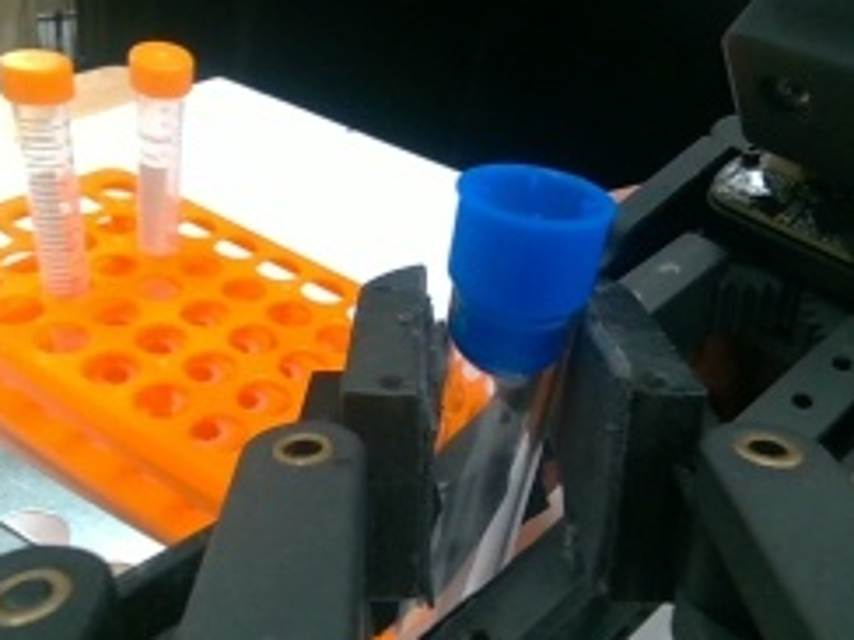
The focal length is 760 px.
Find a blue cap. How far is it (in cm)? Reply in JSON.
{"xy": [540, 253], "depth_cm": 8.2}
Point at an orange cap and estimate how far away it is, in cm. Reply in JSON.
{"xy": [36, 71], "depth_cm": 22.8}
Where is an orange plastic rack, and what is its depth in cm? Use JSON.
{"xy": [134, 375], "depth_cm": 24.9}
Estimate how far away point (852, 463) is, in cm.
10.4
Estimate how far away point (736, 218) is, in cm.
13.9
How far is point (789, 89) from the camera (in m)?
0.117
